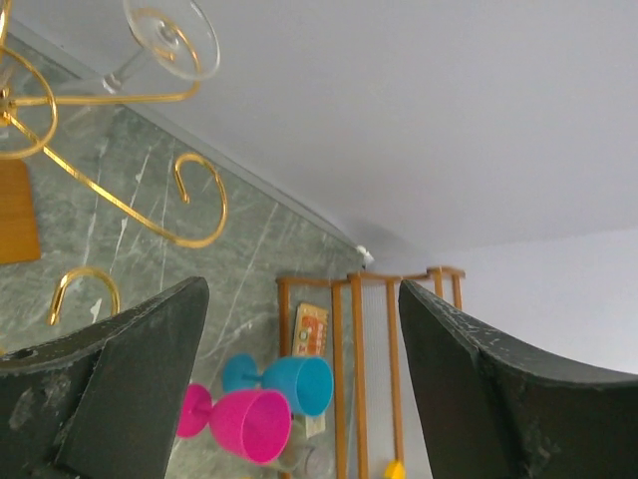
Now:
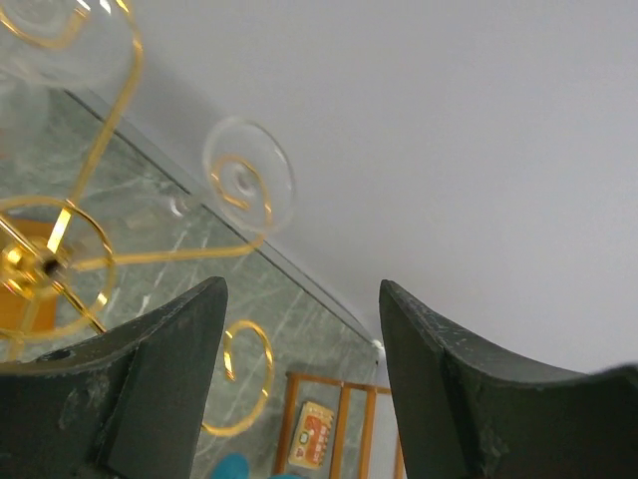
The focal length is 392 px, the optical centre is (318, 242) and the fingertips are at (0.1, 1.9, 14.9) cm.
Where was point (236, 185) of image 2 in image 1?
[161, 38]
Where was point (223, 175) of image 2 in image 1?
[148, 30]
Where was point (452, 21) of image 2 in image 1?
out of view
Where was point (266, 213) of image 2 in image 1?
[194, 59]
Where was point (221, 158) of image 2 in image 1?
[139, 11]
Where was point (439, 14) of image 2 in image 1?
out of view
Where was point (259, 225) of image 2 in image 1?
[190, 71]
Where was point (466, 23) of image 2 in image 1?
out of view
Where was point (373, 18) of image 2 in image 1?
out of view
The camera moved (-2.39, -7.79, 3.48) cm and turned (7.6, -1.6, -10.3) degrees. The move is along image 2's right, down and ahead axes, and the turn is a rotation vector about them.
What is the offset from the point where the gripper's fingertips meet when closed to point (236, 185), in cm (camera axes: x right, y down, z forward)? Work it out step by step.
In image 1: (161, 38)
Lens distortion: small
Corrected for the turn = (161, 38) rotated by (-7.6, 1.6, 10.3) degrees = (214, 80)
Disparity in y = 80 - 185 = -105 px
Pixels from centre = 80 - 242 = -162 px
Depth = (focal length * move down - pixels from centre * move ahead) / disparity = (392 * (-7.79) - (-162) * 3.48) / (-105) = (-3053.68 - (-563.76)) / (-105) = -2489.92 / (-105) = 23.7 cm
Right of the camera = (x - centre x) * depth / focal length = (236 - 318) * 23.7 / 392 = -5.0 cm
Down from the camera = (y - centre y) * depth / focal length = (185 - 242) * 23.7 / 392 = -3.4 cm
Offset = (right, down, depth) - fingertips = (-5.0, -3.4, 23.7) - (0.1, 1.9, 14.9) = (-5.1, -5.3, 8.8) cm
Would closing now pinch that exact spot? no
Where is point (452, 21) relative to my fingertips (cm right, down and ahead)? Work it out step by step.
In image 1: out of view, so can't triangulate
Depth by eye: about 29.7 cm
Right of the camera: about 10.3 cm
Down from the camera: about -17.0 cm
Offset = (right, down, depth) - fingertips = (10.3, -17.0, 29.7) - (0.1, 1.9, 14.9) = (10.2, -18.9, 14.8) cm
Would closing now pinch that exact spot? no
